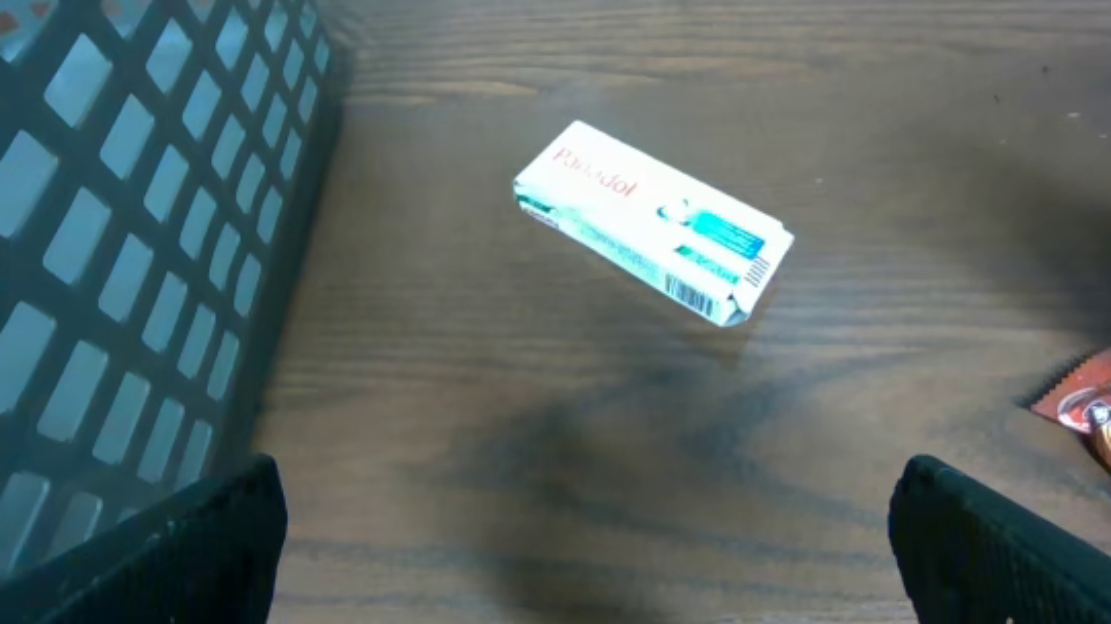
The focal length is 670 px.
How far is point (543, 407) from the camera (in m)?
0.291
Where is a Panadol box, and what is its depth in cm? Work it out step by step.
Pixel: (670, 226)
Endpoints: (543, 153), (766, 283)
Apparent span = √((766 - 543)² + (283 - 153)²) = 258 px
Real span ≈ 12.8 cm
Distance from the camera = focal length · real span / apparent span = 670 · 12.8 / 258 = 33.2 cm
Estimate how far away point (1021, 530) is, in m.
0.070
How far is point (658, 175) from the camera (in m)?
0.322
